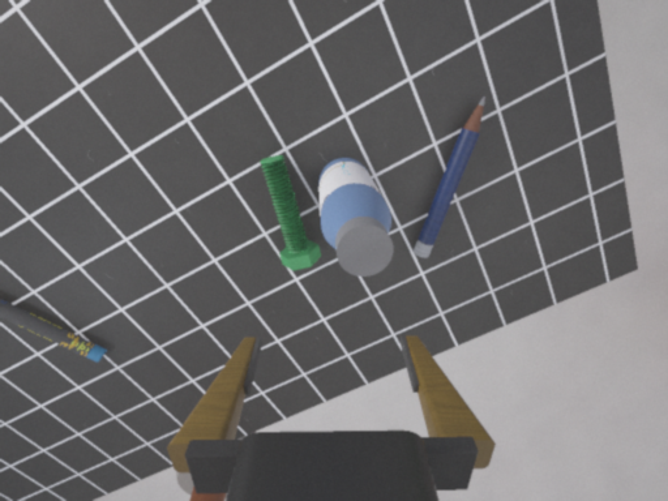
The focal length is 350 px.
Query: Between the marker at (x=449, y=182) and the spot at pixel (x=658, y=356), how far is it, in inches?
Result: 63.9
Query: The bolt at (x=288, y=217) from the spot at pixel (x=377, y=335), distance, in inches?
Result: 6.8
Query: Not the pixel distance, the real one: how far is the bottle at (x=358, y=215) from the spot at pixel (x=603, y=463), in inches?
Result: 84.5
Query: Under 4 inches from the camera, the bottle at (x=358, y=215)? (yes/no)
Result: no
